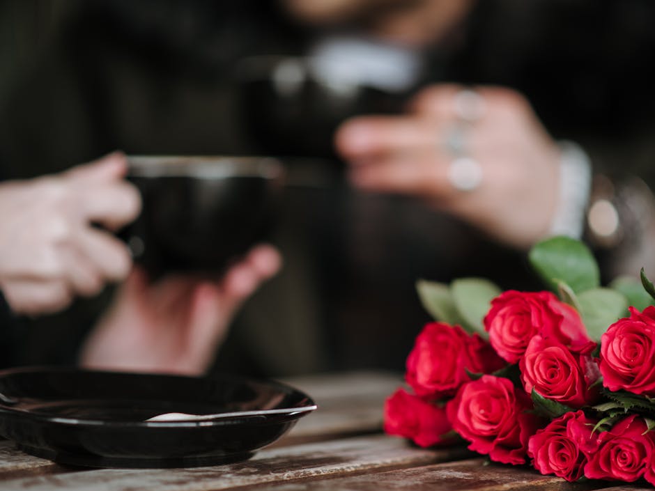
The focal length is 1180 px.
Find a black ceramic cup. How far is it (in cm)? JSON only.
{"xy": [199, 211], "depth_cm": 67.8}
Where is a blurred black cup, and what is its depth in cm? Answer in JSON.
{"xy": [303, 106], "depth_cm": 76.8}
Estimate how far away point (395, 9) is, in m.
1.092
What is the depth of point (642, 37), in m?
1.148
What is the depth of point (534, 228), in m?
0.983
